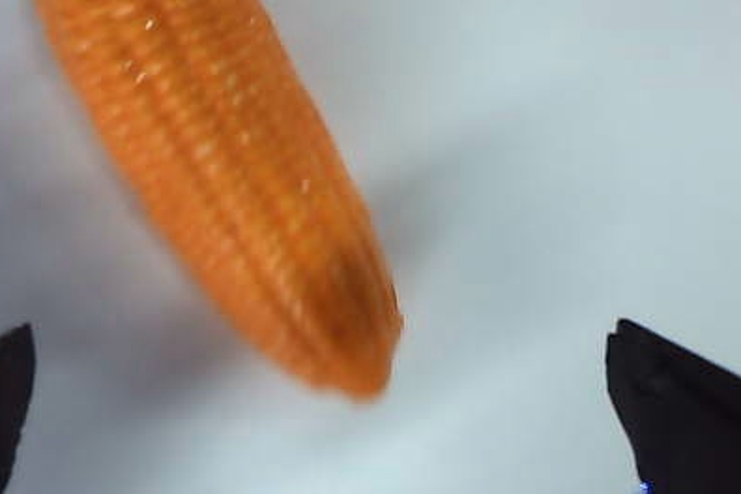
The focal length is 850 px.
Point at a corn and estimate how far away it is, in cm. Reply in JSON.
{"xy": [214, 141], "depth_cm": 18.7}
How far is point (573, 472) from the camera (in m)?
0.250
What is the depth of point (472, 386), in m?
0.247
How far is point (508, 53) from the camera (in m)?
0.259
